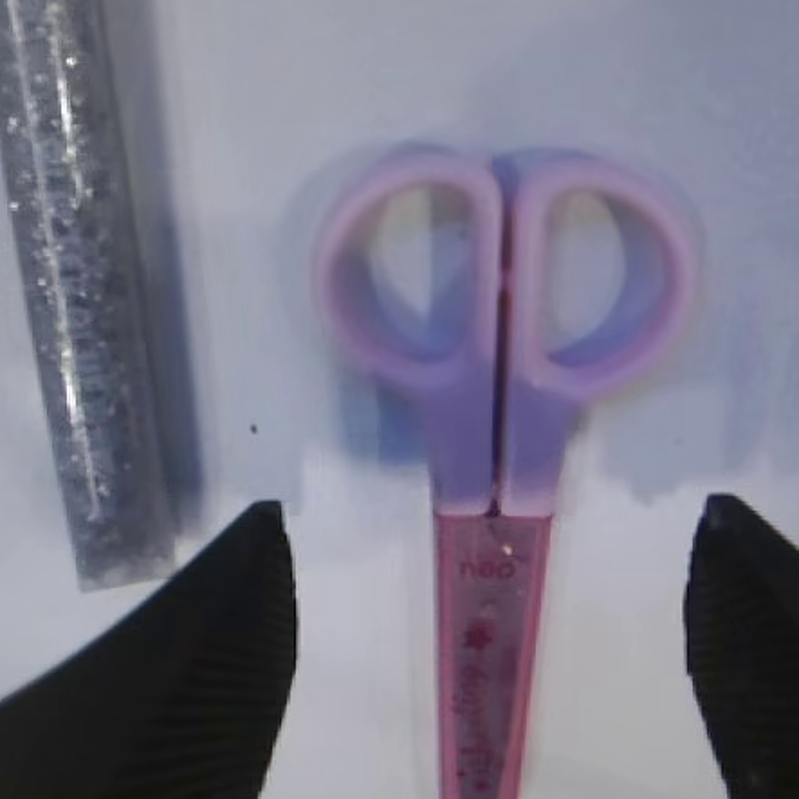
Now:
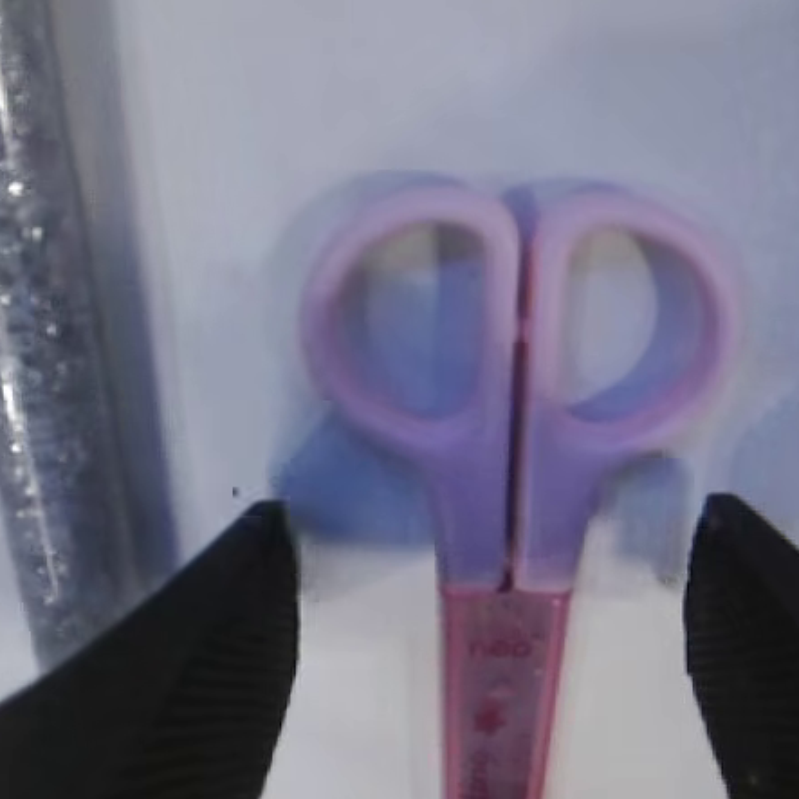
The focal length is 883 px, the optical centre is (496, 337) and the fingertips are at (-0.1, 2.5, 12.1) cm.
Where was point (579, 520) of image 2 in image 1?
[557, 453]
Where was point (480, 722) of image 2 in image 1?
[470, 638]
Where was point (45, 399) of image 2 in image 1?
[93, 336]
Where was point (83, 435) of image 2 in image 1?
[124, 371]
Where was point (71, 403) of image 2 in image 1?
[114, 340]
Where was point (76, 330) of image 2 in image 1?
[120, 277]
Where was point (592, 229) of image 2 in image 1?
[566, 192]
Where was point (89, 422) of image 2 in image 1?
[129, 360]
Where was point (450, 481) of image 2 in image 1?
[442, 416]
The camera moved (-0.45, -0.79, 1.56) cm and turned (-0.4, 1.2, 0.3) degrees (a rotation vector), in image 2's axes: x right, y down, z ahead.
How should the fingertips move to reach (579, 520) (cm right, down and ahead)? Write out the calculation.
In image 1: (557, 453)
Lens distortion: small
Corrected for the turn = (557, 453) rotated by (0.4, -1.2, -0.3) degrees = (539, 446)
Parallax in y = 446 - 520 = -74 px
Pixels from centre = 446 - 337 = 109 px
Depth = (focal length × move down - pixels from centre × move ahead) / parallax = (883 × (-0.79) - 109 × 1.56) / (-74) = (-697.57 - 170.04) / (-74) = -867.61 / (-74) = 11.7 cm
Right of the camera = (x - centre x) × depth / focal length = (579 - 496) × 11.7 / 883 = 1.1 cm
Down from the camera = (y - centre y) × depth / focal length = (520 - 337) × 11.7 / 883 = 2.4 cm
From the fingertips = (right, down, depth) - fingertips = (1.1, 2.4, 11.7) - (-0.1, 2.5, 12.1) = (1.2, -0.1, -0.4) cm
Between the fingers? yes
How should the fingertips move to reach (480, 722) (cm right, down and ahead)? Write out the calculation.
In image 1: (470, 638)
Lens distortion: small
Corrected for the turn = (470, 638) rotated by (0.4, -1.2, -0.3) degrees = (453, 632)
Parallax in y = 632 - 722 = -90 px
Pixels from centre = 632 - 337 = 295 px
Depth = (focal length × move down - pixels from centre × move ahead) / parallax = (883 × (-0.79) - 295 × 1.56) / (-90) = (-697.57 - 460.2) / (-90) = -1157.77 / (-90) = 12.9 cm
Right of the camera = (x - centre x) × depth / focal length = (480 - 496) × 12.9 / 883 = -0.2 cm
Down from the camera = (y - centre y) × depth / focal length = (722 - 337) × 12.9 / 883 = 5.6 cm
From the fingertips = (right, down, depth) - fingertips = (-0.2, 5.6, 12.9) - (-0.1, 2.5, 12.1) = (-0.1, 3.1, 0.8) cm
Between the fingers? no
